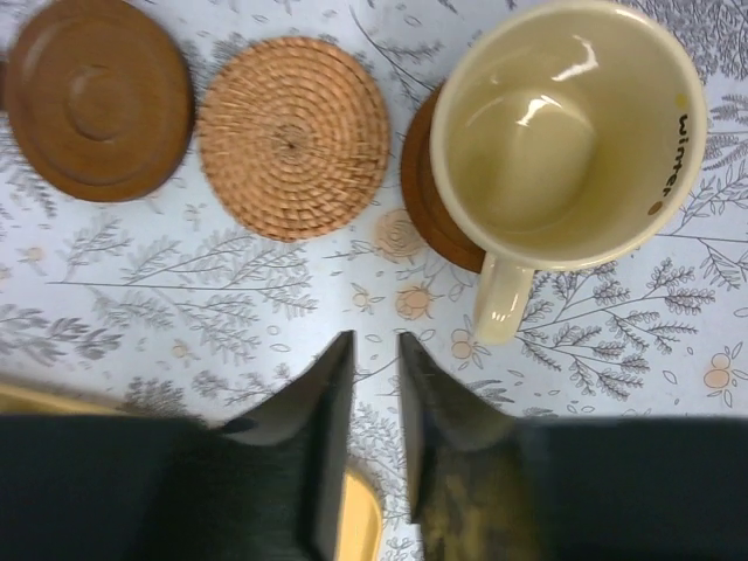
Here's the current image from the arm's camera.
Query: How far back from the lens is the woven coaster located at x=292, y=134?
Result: Close to 24.5 centimeters.
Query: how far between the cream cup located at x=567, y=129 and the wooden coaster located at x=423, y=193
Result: 7.4 centimeters
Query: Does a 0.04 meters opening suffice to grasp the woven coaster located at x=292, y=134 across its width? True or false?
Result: false
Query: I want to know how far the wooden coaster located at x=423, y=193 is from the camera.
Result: I'd estimate 23.8 centimeters.
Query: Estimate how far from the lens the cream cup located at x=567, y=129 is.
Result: Maybe 21.5 centimeters.
